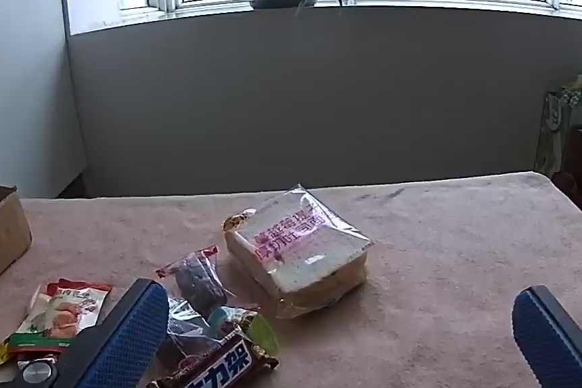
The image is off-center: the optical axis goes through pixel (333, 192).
Operator: In cm, what is the displacement from the camera's optical center to the purple snack packet? Use the axes x right, y up, z backward.
Robot: (-10.4, -8.3, -29.1)
Operator: how far is the bagged bread loaf from the camera along each axis (x right, y up, z backward)? give three numbers in cm.
Robot: (-2.9, -6.9, -30.9)
